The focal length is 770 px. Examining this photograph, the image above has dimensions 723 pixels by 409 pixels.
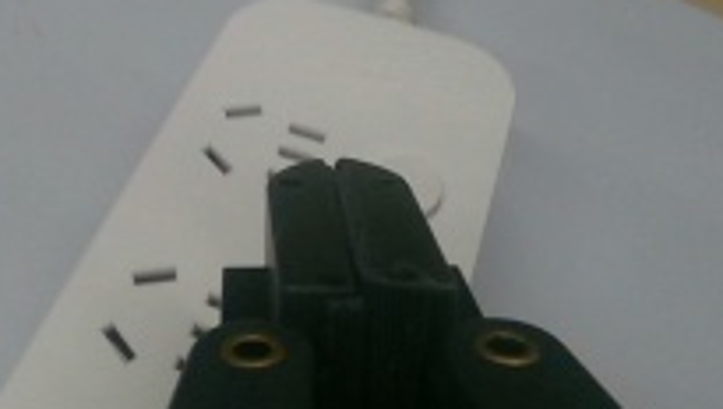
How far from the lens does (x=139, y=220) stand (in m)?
0.139

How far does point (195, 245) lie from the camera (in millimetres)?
138

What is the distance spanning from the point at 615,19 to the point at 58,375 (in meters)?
0.191

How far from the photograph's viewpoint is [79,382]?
12.0 centimetres

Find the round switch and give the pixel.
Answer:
[417,185]

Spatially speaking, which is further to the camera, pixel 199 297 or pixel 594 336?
pixel 594 336

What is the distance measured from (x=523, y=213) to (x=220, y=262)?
0.086m

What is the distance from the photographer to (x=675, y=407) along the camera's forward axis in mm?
171

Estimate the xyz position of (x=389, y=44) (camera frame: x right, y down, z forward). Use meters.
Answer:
(0.006, -0.036, 0.174)

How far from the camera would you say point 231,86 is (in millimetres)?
161

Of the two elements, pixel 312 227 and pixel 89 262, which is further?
pixel 89 262

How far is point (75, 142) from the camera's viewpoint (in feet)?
0.609

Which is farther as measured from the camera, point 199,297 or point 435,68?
point 435,68

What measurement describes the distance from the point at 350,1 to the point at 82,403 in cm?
14.9

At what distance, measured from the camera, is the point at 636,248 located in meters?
0.193

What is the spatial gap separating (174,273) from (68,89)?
8.7 centimetres

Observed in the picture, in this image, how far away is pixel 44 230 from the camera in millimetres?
170

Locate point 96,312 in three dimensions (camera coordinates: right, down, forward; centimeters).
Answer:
(-4.5, 1.9, 12.7)
